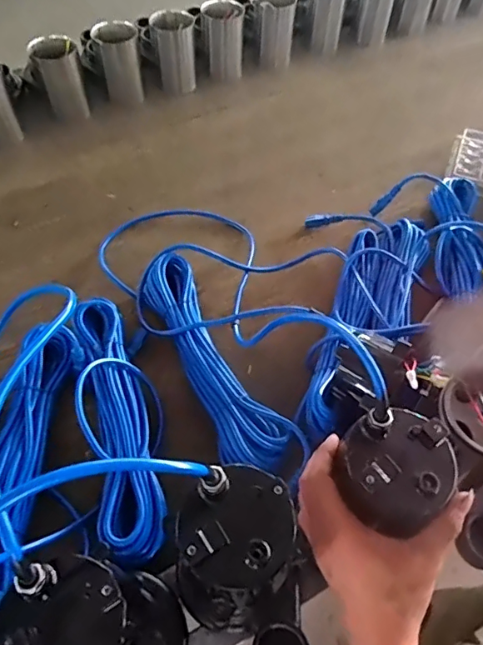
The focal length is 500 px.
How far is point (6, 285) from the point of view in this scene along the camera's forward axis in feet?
2.56

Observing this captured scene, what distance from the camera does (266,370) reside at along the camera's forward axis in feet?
2.27

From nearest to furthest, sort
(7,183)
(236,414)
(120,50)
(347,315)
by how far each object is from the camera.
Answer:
(236,414), (347,315), (7,183), (120,50)

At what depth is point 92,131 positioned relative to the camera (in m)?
0.99

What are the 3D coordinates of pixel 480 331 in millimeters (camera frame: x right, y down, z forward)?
(88, 3, 182)

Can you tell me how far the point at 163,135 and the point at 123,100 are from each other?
0.598 ft

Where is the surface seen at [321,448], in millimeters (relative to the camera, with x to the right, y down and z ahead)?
(66, 104, 410)

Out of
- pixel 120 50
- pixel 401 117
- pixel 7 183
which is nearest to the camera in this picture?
pixel 7 183

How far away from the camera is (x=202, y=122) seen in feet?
3.34

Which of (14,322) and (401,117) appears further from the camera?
(401,117)

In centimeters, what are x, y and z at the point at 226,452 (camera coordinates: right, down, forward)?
(-1.8, 15.3, 58.2)

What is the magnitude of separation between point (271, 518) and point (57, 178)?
2.527 ft

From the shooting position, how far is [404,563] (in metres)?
0.36

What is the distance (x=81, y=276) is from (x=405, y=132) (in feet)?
2.53

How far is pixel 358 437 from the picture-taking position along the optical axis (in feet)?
1.26

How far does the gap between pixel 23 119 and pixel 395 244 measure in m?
0.81

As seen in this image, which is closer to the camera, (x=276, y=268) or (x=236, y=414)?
(x=236, y=414)

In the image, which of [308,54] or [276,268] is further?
[308,54]

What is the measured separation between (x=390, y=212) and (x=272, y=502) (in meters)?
0.66

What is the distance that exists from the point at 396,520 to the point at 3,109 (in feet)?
3.28

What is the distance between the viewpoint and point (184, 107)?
105.4cm

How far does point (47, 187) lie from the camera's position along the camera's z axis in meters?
0.90

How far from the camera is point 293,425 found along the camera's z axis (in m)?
0.59
